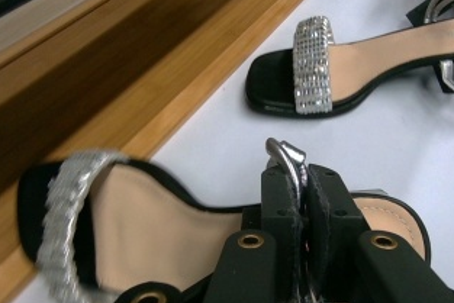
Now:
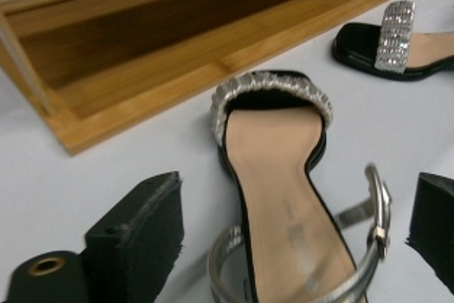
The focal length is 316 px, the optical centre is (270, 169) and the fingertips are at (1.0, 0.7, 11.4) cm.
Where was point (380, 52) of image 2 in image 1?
[299, 96]
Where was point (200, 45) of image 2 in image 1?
[86, 143]
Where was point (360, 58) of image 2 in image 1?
[278, 106]
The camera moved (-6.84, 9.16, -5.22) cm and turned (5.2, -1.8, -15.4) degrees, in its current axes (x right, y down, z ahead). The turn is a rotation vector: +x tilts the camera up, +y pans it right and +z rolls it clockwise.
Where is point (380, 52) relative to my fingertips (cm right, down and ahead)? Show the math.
In image 1: (299, 96)
Lens distortion: small
Corrected for the turn = (299, 96) rotated by (-5.2, 1.8, 15.4) degrees = (323, 137)
Disparity in y = 137 - 52 = 85 px
Pixels from centre = 137 - 169 = -32 px
Depth = (focal length * move down - pixels from centre * move ahead) / disparity = (316 * 9.16 - (-32) * (-5.22)) / 85 = (2894.56 - 167.04) / 85 = 2727.52 / 85 = 32.1 cm
Right of the camera: about 11.3 cm
Down from the camera: about -11.9 cm
From the fingertips = (right, down, depth) - fingertips = (11.3, -11.9, 32.1) - (1.0, 0.7, 11.4) = (10.3, -12.6, 20.7) cm
If I closed now, would that point be between the fingertips? no
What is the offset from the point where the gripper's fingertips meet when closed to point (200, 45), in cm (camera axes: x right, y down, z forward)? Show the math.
In image 1: (86, 143)
Lens distortion: small
Corrected for the turn = (86, 143) rotated by (-5.2, 1.8, 15.4) degrees = (110, 126)
Disparity in x = 110 - 200 = -90 px
Pixels from centre = 110 - 270 = -160 px
Depth = (focal length * move right - pixels from centre * move ahead) / disparity = (316 * (-6.84) - (-160) * (-5.22)) / (-90) = (-2161.44 - 835.2) / (-90) = -2996.64 / (-90) = 33.3 cm
Right of the camera: about -7.3 cm
Down from the camera: about -13.2 cm
From the fingertips = (right, down, depth) - fingertips = (-7.3, -13.2, 33.3) - (1.0, 0.7, 11.4) = (-8.3, -13.9, 21.9) cm
If I closed now, would that point be between the fingertips? no
